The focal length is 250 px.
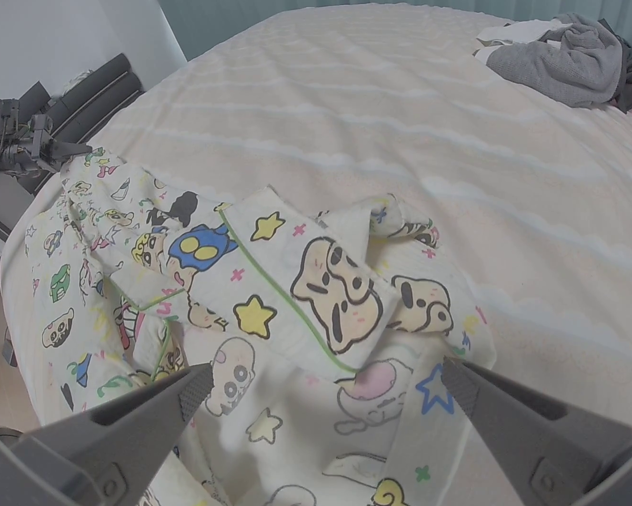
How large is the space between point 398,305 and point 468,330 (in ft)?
0.147

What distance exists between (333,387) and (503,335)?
10.3 cm

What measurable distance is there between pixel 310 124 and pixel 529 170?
22.6 centimetres

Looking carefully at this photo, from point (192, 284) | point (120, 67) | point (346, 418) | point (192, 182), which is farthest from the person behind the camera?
point (120, 67)

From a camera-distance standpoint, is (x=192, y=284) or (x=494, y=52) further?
(x=494, y=52)

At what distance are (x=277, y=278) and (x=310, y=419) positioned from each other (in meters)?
0.079

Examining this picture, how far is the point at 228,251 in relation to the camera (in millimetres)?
141

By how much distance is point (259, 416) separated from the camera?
4.87 inches

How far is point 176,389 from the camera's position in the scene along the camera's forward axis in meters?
0.066

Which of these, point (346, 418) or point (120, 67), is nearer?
point (346, 418)

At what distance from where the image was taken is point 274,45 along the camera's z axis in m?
0.492

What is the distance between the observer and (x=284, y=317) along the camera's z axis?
116mm

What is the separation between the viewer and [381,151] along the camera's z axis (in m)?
0.211

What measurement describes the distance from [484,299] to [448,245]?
42 millimetres

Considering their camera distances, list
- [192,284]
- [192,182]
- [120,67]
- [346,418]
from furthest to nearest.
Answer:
[120,67] > [192,182] > [192,284] > [346,418]

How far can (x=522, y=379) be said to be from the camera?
10.2cm

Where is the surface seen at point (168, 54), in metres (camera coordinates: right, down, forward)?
(-1.272, -1.672, 1.531)

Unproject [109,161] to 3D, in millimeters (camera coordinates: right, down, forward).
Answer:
(-298, -127, 276)

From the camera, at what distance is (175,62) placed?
1620 millimetres

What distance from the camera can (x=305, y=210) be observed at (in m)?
0.194

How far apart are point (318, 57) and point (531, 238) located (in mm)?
446

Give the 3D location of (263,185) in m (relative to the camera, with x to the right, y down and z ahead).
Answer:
(-0.048, -0.062, 0.218)

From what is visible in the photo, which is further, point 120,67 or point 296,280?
point 120,67
